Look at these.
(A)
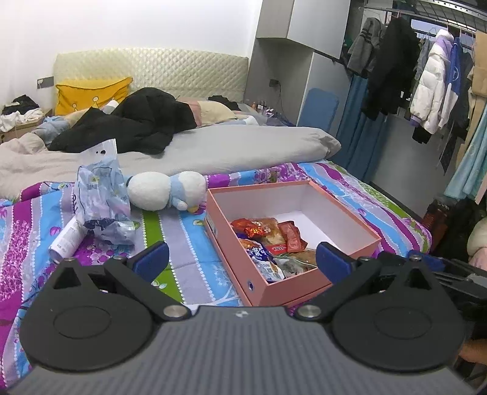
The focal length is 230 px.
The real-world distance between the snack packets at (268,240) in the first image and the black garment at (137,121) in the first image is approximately 721 millimeters.
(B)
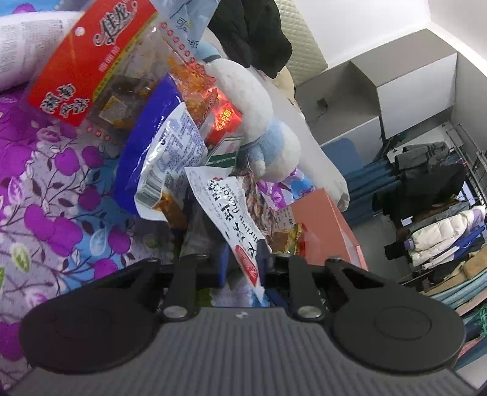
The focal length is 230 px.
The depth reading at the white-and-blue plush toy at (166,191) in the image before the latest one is 593 millimeters.
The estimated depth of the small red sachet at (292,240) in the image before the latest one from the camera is 567 millimeters.
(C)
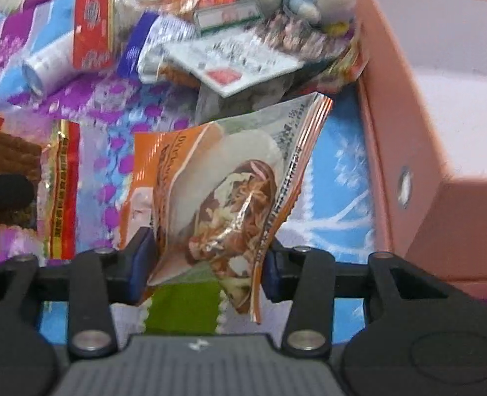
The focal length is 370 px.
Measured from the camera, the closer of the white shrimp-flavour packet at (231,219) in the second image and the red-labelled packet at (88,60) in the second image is the red-labelled packet.
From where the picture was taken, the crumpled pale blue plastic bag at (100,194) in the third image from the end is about 528 millimeters away.
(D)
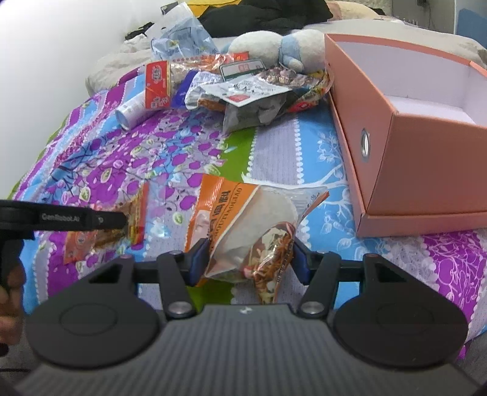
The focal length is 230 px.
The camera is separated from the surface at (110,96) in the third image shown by 399 millimeters.
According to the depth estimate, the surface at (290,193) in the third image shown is 117 millimeters from the camera.
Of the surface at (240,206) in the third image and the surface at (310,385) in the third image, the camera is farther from the surface at (240,206) in the third image.
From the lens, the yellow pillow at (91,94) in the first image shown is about 1362 millimeters away.
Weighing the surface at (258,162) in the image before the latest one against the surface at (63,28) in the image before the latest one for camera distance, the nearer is the surface at (258,162) in the image before the latest one.
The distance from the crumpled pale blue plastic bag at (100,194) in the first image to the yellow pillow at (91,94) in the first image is 1377 millimeters.
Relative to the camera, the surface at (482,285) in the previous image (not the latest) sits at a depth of 199 millimeters.
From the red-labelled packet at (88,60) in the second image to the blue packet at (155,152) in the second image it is 80 millimeters.
